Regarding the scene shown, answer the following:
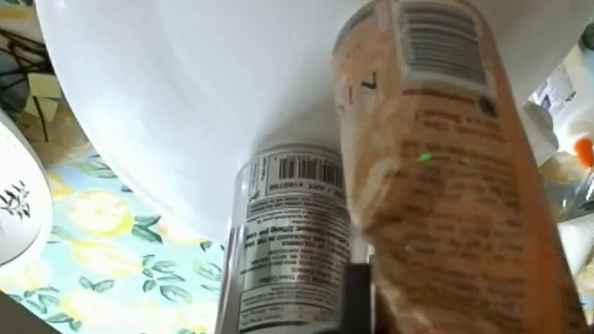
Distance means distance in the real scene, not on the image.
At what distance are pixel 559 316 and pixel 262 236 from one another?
0.416 feet

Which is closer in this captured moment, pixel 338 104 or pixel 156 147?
pixel 338 104

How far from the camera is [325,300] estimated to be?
228 mm

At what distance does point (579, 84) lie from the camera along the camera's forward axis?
0.544 metres

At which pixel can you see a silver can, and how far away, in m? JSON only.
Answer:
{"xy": [292, 252], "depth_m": 0.240}

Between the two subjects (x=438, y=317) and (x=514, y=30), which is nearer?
(x=438, y=317)

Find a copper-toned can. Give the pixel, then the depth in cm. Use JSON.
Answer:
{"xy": [457, 207], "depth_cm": 16.0}

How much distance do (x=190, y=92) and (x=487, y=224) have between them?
0.143m

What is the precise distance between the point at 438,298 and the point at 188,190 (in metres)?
0.179

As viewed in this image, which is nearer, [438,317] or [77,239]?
[438,317]

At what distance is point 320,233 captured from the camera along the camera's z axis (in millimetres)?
246

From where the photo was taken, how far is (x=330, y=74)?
24.9cm

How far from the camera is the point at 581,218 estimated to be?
73.6 cm

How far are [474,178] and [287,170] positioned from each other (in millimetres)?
108

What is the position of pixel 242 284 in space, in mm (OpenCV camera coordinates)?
(-19, 42, 240)

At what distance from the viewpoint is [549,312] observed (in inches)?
5.64

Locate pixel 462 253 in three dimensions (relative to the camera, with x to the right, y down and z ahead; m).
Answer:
(0.038, 0.020, 0.152)

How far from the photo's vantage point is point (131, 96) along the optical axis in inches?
10.67

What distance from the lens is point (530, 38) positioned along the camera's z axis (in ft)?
0.791
